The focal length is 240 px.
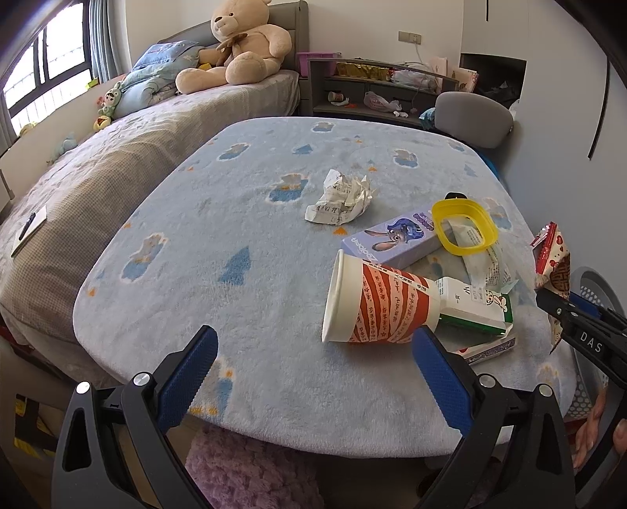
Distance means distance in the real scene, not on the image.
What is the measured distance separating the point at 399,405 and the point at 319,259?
161 millimetres

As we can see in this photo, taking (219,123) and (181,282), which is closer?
(181,282)

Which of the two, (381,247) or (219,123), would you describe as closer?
(381,247)

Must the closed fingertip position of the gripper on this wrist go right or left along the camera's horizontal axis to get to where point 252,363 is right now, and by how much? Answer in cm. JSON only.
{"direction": "left", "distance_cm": 5.1}

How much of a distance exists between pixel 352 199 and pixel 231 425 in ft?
0.85

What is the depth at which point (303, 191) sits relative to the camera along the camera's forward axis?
0.33 metres

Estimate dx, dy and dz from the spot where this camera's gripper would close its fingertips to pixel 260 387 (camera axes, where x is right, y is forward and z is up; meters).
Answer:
(-0.043, 0.039, -0.059)

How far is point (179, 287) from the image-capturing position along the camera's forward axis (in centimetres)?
23.0

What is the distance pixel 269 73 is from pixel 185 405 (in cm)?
146.2

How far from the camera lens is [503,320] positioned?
0.17 meters

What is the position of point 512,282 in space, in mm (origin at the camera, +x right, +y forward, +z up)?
(229, 211, -17)

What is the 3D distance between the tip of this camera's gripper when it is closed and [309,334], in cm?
7.2

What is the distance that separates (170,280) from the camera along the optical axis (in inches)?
9.28

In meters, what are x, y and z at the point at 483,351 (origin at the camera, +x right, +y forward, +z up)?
(0.147, 0.163, -0.073)

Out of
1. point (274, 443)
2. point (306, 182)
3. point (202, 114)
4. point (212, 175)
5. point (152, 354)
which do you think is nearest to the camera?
point (274, 443)

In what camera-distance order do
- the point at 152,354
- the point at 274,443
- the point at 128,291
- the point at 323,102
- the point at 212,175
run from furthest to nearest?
the point at 323,102, the point at 212,175, the point at 128,291, the point at 152,354, the point at 274,443

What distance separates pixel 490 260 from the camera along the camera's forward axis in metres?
0.20

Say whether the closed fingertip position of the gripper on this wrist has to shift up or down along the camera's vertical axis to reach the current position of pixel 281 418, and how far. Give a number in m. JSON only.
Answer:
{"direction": "down", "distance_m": 0.078}

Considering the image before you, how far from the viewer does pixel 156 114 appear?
1.943ft

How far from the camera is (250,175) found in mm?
371

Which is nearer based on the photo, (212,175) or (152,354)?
(152,354)

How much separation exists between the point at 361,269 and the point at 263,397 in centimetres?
12.2

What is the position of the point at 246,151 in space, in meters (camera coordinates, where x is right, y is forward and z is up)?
(-0.139, 0.437, 0.237)

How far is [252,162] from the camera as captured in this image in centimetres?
40.1

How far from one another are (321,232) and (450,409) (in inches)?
9.23

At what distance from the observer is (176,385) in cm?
6.9

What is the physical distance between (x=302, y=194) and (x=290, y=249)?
4.17 inches
